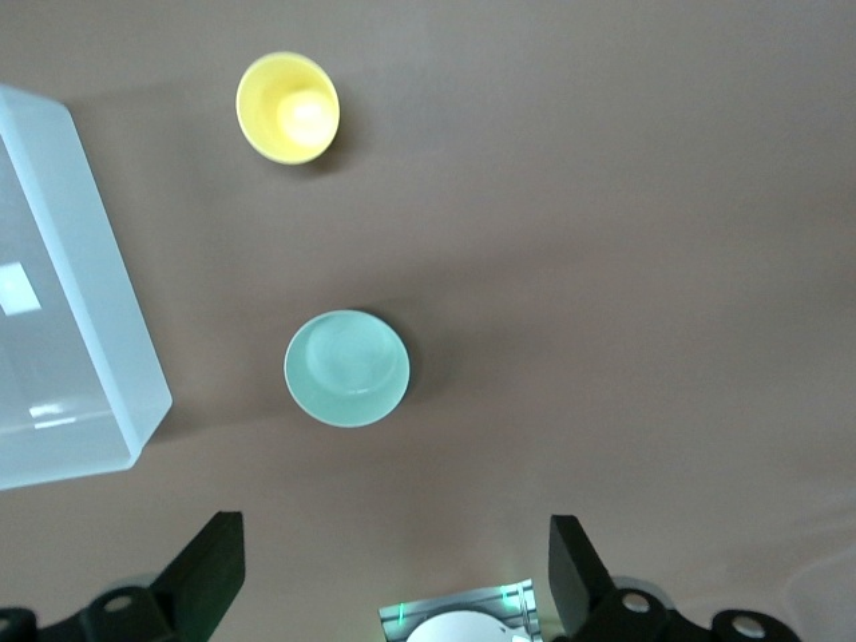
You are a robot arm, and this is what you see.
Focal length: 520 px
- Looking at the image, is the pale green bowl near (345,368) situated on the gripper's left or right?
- left
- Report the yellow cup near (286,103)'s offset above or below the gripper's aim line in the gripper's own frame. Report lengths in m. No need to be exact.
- up 0.23 metres
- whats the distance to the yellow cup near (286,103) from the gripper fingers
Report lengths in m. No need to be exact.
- 0.40 metres
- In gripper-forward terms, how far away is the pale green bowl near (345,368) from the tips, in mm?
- 371 millimetres
